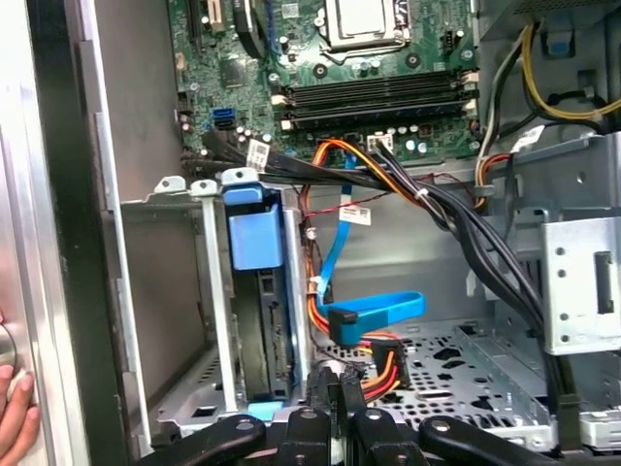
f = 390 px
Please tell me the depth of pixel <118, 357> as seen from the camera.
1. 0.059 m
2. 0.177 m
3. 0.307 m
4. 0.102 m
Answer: 2. 0.177 m
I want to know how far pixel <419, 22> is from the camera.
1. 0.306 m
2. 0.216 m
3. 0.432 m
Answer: 1. 0.306 m
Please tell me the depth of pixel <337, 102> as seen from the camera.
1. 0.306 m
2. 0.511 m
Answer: 1. 0.306 m
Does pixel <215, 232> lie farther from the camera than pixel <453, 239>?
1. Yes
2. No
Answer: 2. No
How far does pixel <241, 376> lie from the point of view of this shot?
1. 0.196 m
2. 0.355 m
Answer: 1. 0.196 m
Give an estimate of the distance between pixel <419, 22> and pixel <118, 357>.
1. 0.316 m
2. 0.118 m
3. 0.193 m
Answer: 1. 0.316 m
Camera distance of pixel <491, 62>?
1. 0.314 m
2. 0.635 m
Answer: 1. 0.314 m
